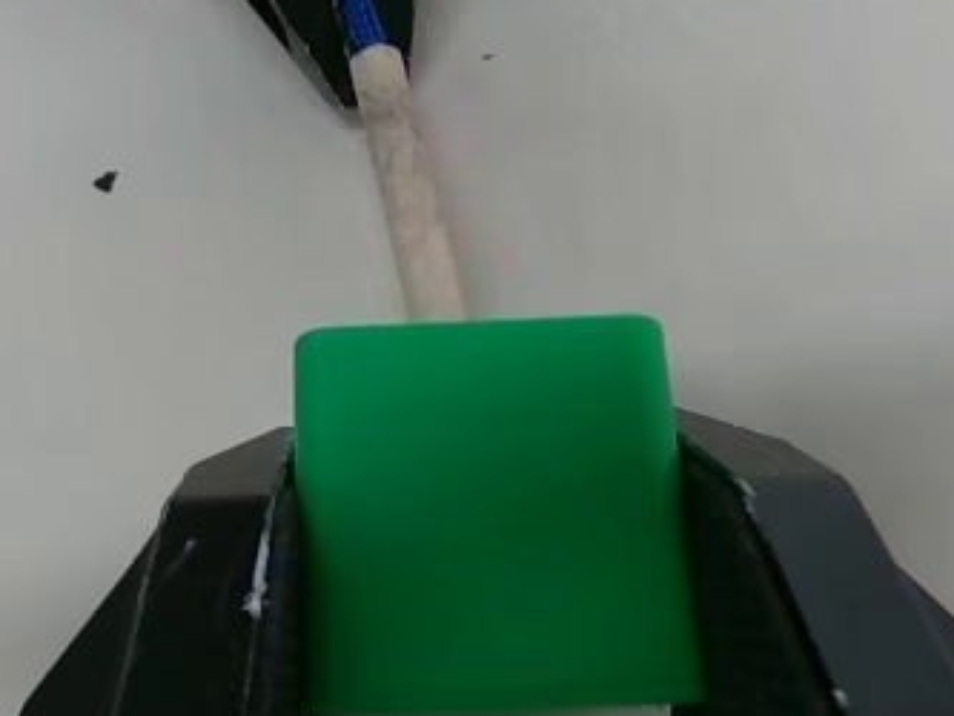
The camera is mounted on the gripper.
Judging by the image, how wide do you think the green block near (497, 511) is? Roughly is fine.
About 3 cm
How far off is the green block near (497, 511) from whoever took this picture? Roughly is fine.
About 8 cm
